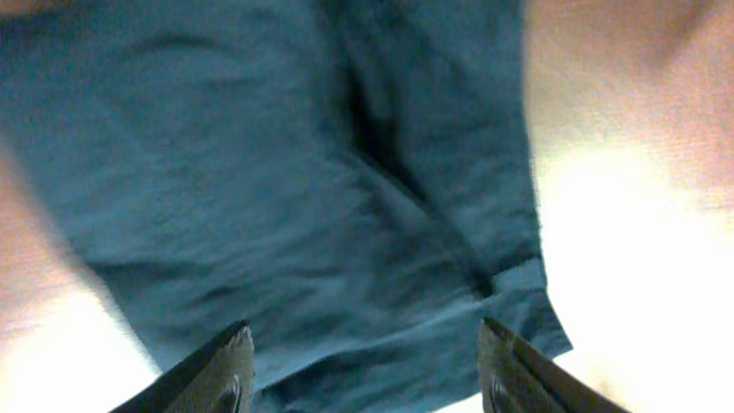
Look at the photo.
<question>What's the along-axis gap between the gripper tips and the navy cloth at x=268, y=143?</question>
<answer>117 mm</answer>
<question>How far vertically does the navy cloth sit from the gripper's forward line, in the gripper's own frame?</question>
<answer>up: 17 mm</answer>
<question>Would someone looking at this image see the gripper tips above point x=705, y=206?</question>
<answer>no</answer>
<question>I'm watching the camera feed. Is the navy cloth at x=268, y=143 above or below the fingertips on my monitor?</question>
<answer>above</answer>
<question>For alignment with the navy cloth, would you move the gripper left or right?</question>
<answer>left</answer>
